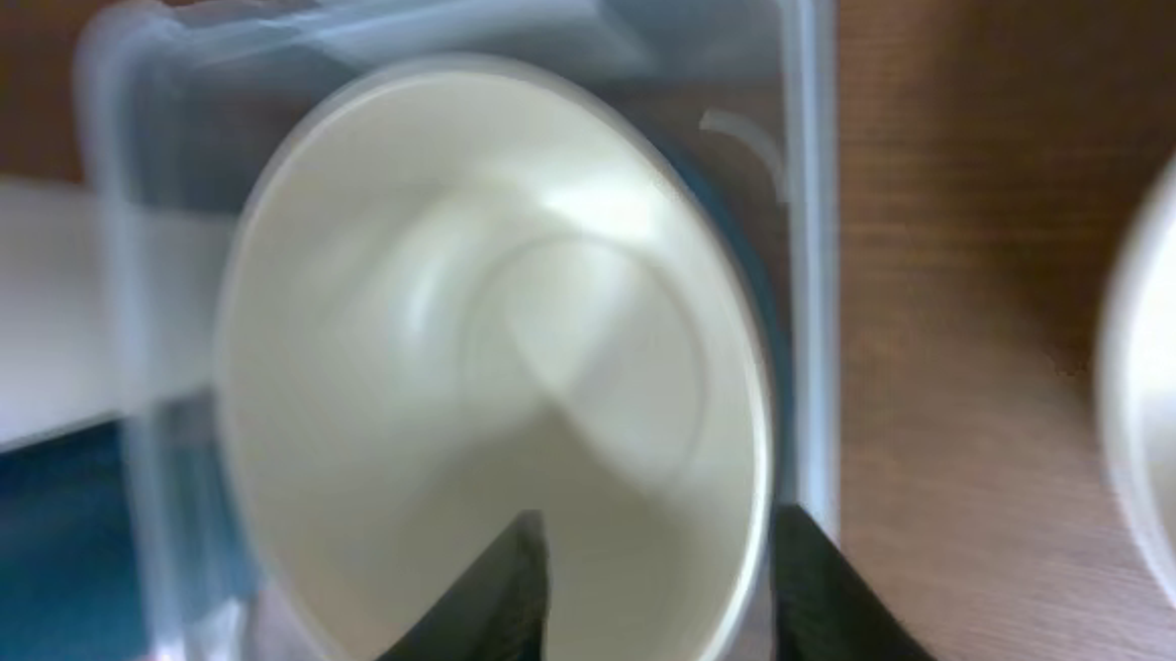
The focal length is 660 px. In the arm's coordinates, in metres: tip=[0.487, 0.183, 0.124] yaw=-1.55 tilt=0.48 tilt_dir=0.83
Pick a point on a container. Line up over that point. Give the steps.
Container: pixel (690, 27)
Going straight down, the gripper lands at: (780, 375)
Error right in the picture ≈ -0.032 m
Error up in the picture ≈ 0.112 m
Picture right, in the arm's axes = (cos(yaw), sin(yaw)) = (cos(-1.55), sin(-1.55)) = (0.021, -1.000)
Picture up, in the arm's axes = (-sin(yaw), cos(yaw)) = (1.000, 0.021)
Move = error right · picture right + error up · picture up = -0.032 · (0.021, -1.000) + 0.112 · (1.000, 0.021) = (0.111, 0.034) m
Goal = tip + move = (0.487, 0.183) + (0.111, 0.034) = (0.598, 0.217) m
Distance to move = √(0.111² + 0.034²) = 0.116 m
Lined up before moving (within 0.02 m)? 0.116 ≥ 0.02, so no
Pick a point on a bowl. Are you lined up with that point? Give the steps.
Bowl: pixel (492, 360)
Going straight down, the gripper lands at: (780, 375)
Error right in the picture ≈ -0.095 m
Error up in the picture ≈ 0.002 m
Picture right, in the arm's axes = (cos(yaw), sin(yaw)) = (cos(-1.55), sin(-1.55)) = (0.021, -1.000)
Picture up, in the arm's axes = (-sin(yaw), cos(yaw)) = (1.000, 0.021)
Move = error right · picture right + error up · picture up = -0.095 · (0.021, -1.000) + 0.002 · (1.000, 0.021) = (0.000, 0.095) m
Goal = tip + move = (0.487, 0.183) + (0.000, 0.095) = (0.487, 0.278) m
Distance to move = √(0.000² + 0.095²) = 0.095 m
Lined up (within 0.02 m)? 0.095 ≥ 0.02, so no
